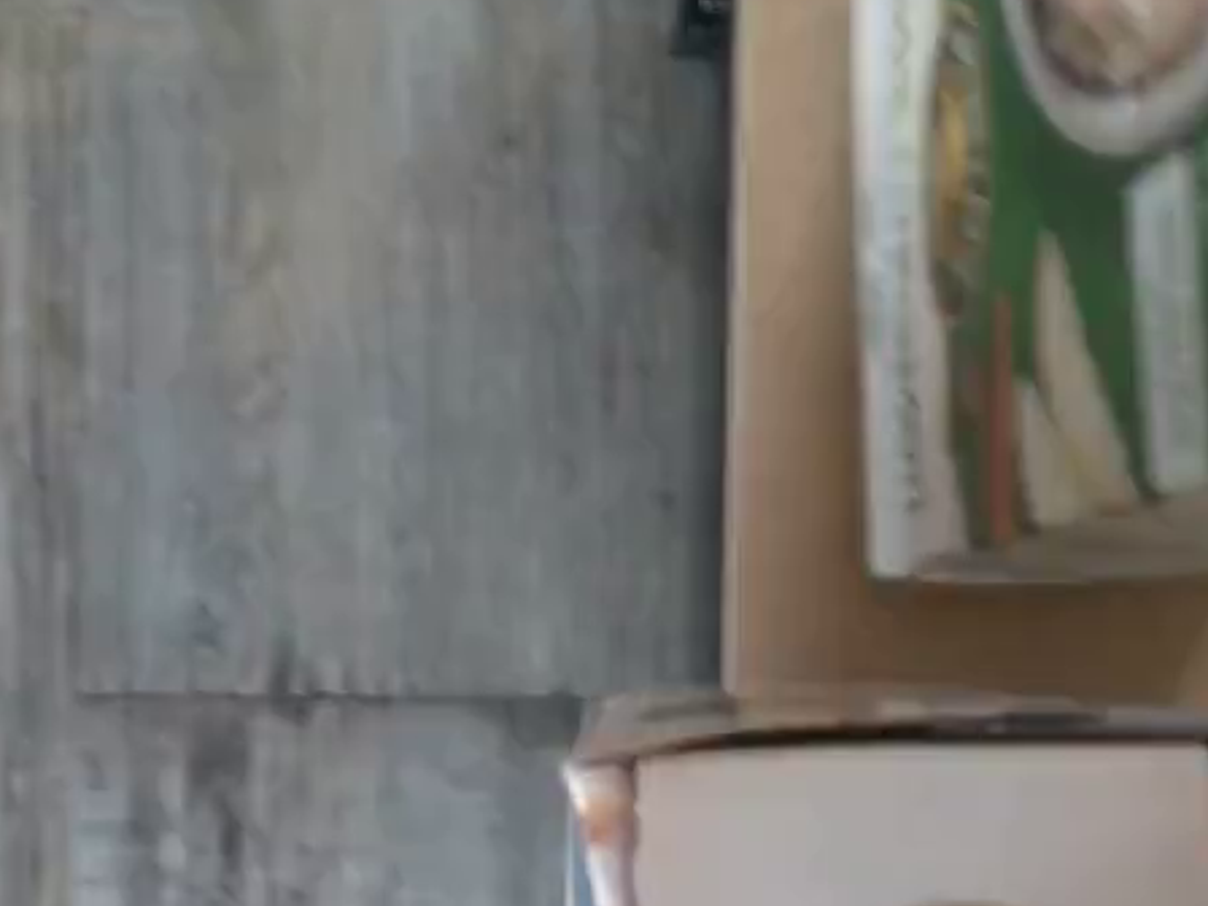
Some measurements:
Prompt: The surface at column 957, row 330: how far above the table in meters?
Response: 0.082

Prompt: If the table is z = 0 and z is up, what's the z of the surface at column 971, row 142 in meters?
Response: 0.094

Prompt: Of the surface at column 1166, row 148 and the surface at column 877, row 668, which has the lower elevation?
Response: surface at column 877, row 668

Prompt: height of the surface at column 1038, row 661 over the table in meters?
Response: 0.000

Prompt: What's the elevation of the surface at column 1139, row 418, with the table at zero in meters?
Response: 0.151

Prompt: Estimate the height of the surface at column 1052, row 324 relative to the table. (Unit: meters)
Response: 0.125

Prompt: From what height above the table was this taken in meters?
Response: 0.348

